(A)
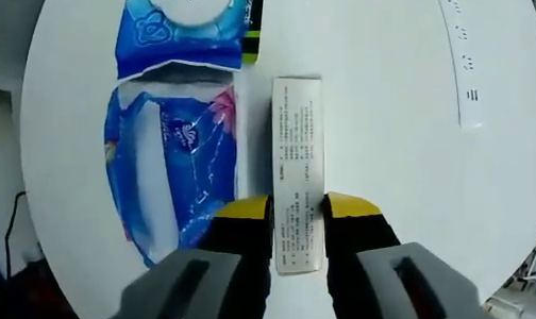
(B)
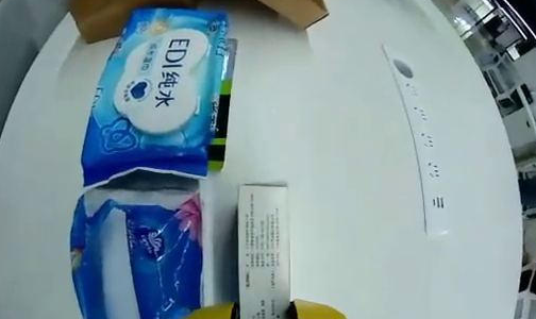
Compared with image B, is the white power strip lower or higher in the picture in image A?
higher
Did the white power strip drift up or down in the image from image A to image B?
down
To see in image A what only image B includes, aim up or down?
up
